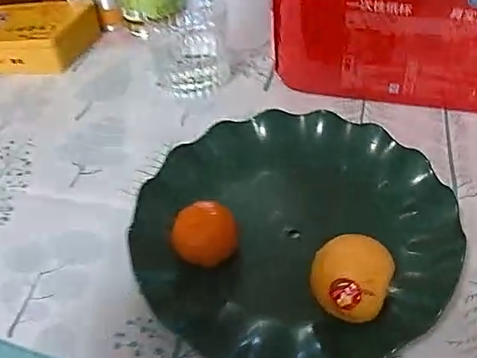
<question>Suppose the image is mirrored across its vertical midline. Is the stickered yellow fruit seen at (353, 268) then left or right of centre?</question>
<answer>left</answer>
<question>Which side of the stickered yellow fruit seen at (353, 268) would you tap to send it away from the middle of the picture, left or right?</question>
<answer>left</answer>
